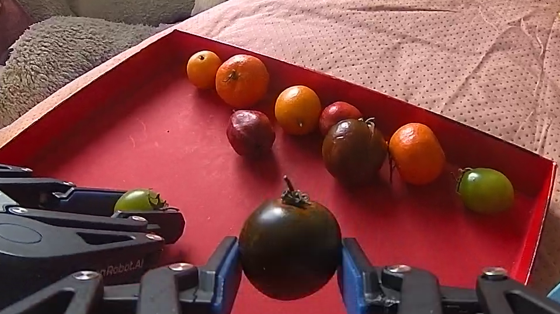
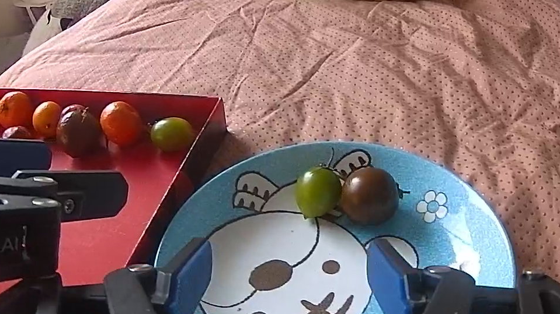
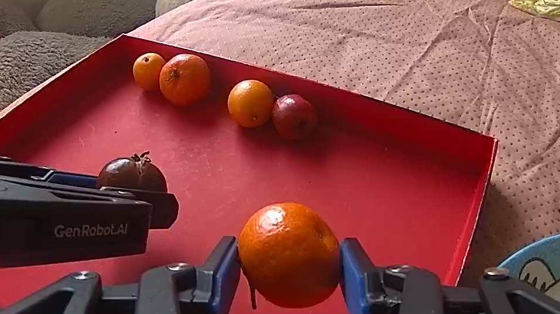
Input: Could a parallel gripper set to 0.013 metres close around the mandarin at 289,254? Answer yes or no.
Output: No.
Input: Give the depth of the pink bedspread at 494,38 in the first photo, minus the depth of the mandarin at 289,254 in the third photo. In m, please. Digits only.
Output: 0.266
